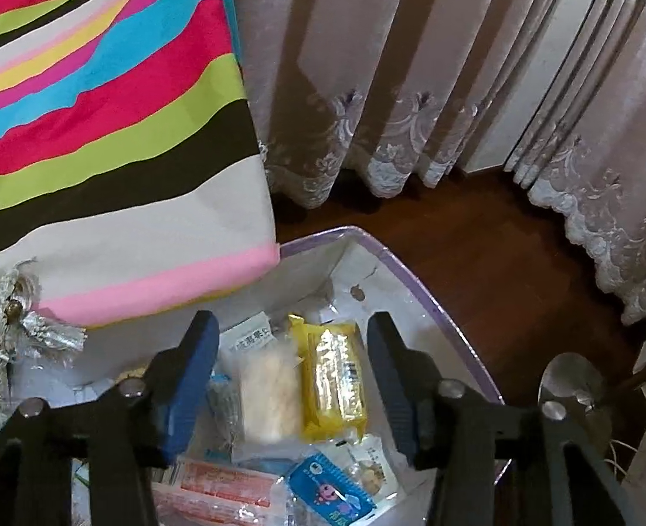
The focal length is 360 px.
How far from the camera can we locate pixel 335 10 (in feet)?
1.79

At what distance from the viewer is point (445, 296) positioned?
1.08 m

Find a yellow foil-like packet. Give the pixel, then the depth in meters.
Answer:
(335, 378), 0.303 meters

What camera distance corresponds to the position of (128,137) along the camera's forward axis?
0.25 m

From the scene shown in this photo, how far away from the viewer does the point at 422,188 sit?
132.3 centimetres

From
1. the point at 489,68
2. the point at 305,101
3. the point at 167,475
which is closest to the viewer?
the point at 167,475

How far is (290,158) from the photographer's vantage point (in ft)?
2.77

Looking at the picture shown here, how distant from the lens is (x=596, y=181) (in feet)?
3.65

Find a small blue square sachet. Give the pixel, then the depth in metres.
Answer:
[329, 492], 0.263 metres

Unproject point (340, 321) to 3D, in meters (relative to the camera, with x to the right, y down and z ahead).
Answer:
(0.019, 0.062, 0.380)

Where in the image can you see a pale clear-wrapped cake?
(271, 403)

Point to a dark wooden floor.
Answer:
(476, 237)

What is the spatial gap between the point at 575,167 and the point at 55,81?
1.61 meters

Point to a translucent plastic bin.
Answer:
(396, 304)

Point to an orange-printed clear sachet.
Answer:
(223, 498)

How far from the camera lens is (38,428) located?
6.2cm

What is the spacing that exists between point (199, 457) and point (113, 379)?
0.11m

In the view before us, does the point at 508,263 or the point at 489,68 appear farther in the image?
the point at 508,263

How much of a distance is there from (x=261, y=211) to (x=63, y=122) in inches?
8.30

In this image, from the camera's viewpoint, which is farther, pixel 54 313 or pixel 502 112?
pixel 502 112

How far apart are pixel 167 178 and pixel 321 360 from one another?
0.650ft

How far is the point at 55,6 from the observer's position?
316 millimetres

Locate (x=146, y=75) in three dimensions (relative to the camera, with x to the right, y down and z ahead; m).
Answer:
(-0.156, -0.165, 0.262)
